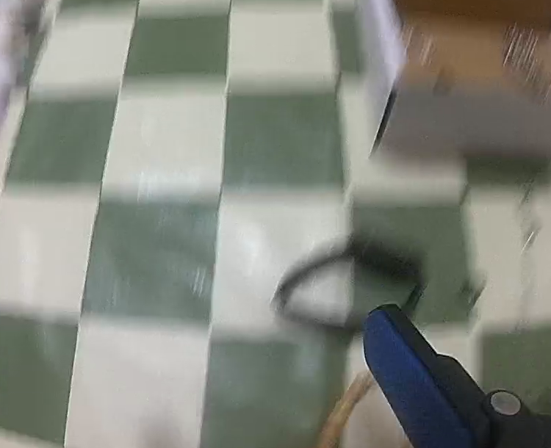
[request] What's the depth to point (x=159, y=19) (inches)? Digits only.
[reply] 12.2
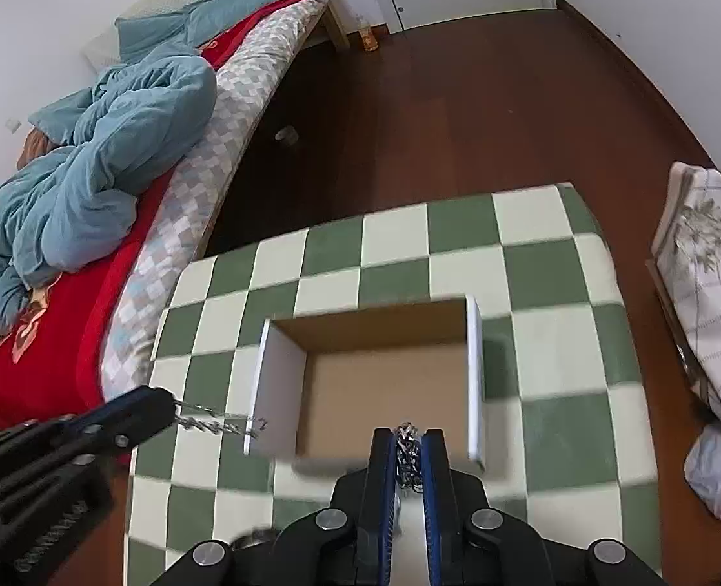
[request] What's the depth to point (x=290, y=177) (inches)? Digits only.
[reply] 54.5
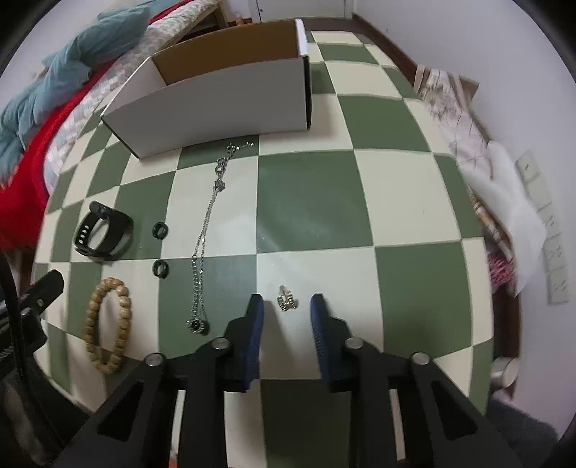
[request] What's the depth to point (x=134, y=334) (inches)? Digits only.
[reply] 5.2
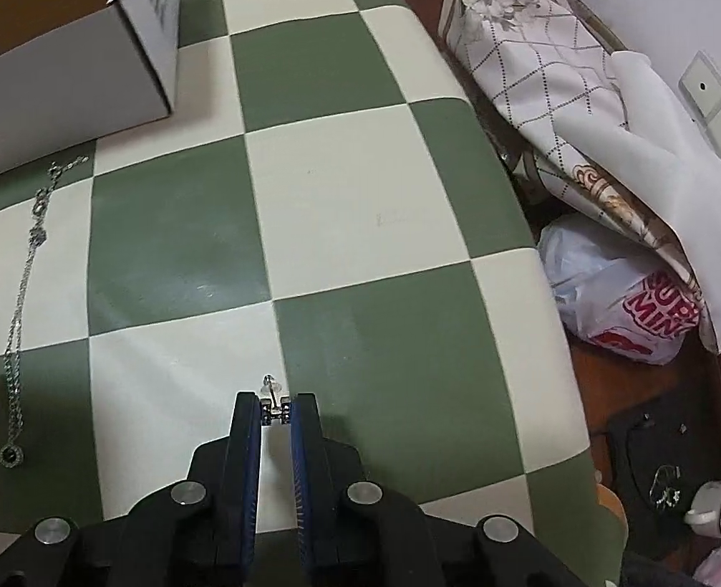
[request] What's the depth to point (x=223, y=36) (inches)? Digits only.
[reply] 8.2
